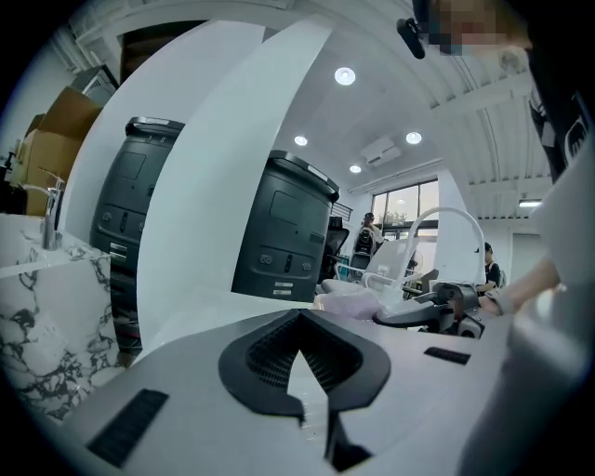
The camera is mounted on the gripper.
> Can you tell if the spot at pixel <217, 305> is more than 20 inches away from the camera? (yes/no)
No
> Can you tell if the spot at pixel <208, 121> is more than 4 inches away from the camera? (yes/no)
Yes
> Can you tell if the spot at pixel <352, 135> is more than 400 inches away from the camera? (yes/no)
No
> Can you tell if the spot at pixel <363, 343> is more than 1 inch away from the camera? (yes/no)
Yes
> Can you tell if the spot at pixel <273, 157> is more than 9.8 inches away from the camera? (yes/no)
Yes
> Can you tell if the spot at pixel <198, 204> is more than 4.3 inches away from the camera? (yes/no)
Yes
